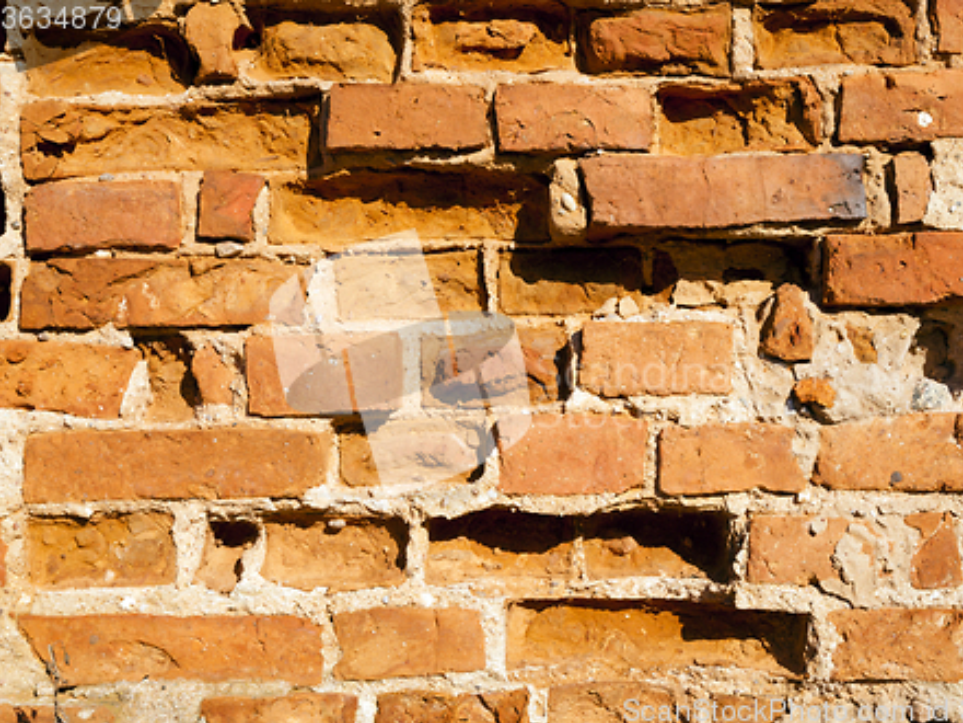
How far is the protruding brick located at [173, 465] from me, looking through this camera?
The depth is 74.2cm.
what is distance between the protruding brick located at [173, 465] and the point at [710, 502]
The distance is about 44.6cm.
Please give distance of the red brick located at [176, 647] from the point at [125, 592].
I get 6.2cm.
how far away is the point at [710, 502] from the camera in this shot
Somewhere near 74.1cm.
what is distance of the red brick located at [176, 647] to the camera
That's 74.1cm.
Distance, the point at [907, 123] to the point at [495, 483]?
44.9cm or so.
